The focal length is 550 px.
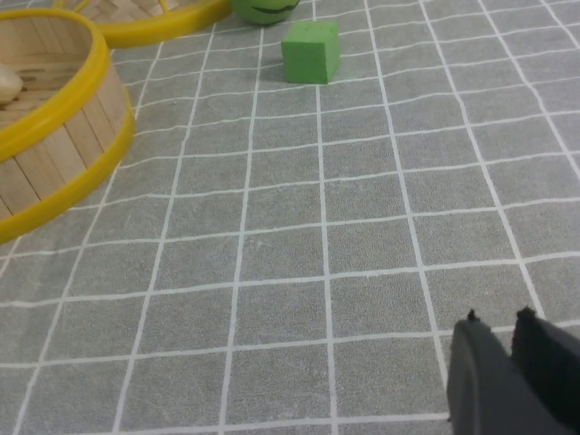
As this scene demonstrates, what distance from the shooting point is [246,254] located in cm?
30.9

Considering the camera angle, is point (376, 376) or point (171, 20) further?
point (171, 20)

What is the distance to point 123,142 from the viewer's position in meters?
0.40

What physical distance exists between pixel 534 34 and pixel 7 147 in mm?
390

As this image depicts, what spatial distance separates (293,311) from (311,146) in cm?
14.0

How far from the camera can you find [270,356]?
10.16 inches

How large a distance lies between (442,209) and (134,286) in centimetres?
17.9

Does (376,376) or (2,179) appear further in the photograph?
(2,179)

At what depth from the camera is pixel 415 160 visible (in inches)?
13.69

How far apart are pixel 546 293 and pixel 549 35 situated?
10.22 inches

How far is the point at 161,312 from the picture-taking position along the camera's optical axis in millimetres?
288

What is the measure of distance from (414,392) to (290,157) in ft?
0.61

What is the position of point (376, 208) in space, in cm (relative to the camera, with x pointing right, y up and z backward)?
(5.1, 0.5, -32.1)

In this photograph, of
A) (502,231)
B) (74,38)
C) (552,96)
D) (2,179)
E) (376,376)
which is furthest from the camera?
(74,38)

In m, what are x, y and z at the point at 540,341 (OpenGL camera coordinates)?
(0.044, -0.022, -0.098)

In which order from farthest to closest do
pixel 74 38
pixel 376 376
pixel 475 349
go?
1. pixel 74 38
2. pixel 376 376
3. pixel 475 349

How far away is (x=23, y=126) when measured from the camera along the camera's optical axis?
0.32m

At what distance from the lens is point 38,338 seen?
28.7 cm

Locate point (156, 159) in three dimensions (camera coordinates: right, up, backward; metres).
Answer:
(-0.095, 0.041, -0.391)

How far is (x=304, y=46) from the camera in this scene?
1.367 feet

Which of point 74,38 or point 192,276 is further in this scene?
point 74,38

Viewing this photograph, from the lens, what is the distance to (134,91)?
47.3 cm

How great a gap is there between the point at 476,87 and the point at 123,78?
301mm
